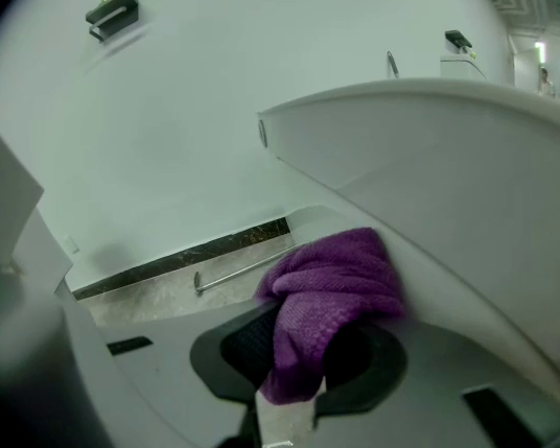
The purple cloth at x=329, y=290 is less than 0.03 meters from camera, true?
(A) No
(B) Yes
(A) No
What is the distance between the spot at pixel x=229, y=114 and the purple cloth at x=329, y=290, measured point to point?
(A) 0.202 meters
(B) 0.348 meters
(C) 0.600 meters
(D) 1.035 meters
(C) 0.600 meters
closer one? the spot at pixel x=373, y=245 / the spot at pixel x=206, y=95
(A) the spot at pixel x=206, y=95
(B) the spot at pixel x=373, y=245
(B) the spot at pixel x=373, y=245
